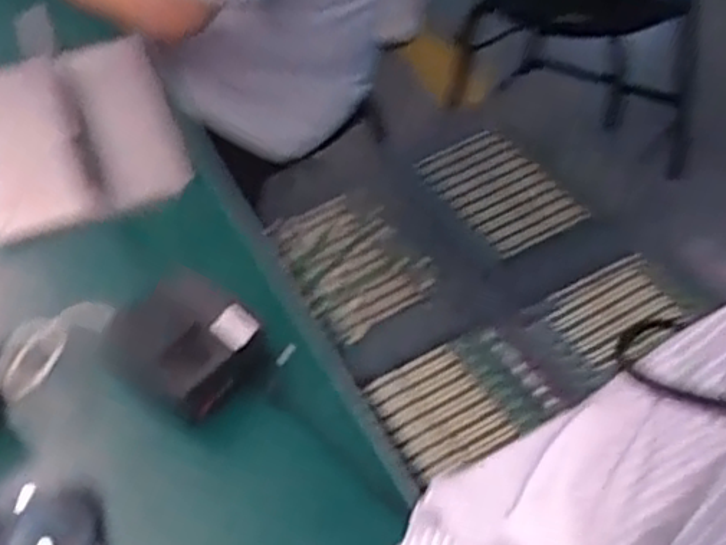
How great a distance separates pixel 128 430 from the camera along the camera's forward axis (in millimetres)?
522

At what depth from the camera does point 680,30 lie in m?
1.399

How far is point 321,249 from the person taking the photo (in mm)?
1020

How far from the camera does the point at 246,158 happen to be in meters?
1.052

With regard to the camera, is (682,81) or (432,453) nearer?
(432,453)

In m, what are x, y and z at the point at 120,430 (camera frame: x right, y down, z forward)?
(-0.138, 0.090, 0.521)

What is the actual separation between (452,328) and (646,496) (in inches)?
25.25

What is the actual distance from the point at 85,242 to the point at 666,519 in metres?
0.463

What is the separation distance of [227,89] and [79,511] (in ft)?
2.044

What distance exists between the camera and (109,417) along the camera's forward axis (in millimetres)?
525

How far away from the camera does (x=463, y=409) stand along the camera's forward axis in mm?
859

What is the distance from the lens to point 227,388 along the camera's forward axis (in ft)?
1.754

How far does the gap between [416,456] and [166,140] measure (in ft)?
1.158

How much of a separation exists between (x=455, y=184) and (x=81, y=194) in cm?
55.2

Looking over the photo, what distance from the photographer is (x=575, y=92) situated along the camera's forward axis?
165.1cm

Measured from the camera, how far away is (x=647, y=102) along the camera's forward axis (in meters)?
1.598

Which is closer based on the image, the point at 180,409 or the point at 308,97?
the point at 180,409

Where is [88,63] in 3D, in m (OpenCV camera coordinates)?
(-0.200, -0.149, 0.712)

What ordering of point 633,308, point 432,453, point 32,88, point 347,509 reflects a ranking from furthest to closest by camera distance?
point 633,308 → point 432,453 → point 32,88 → point 347,509

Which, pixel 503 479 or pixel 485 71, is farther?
pixel 485 71

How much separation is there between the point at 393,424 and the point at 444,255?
0.226 metres

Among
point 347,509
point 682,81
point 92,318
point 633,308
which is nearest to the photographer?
point 347,509

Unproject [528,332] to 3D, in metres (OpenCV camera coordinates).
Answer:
(0.166, 0.061, 0.924)
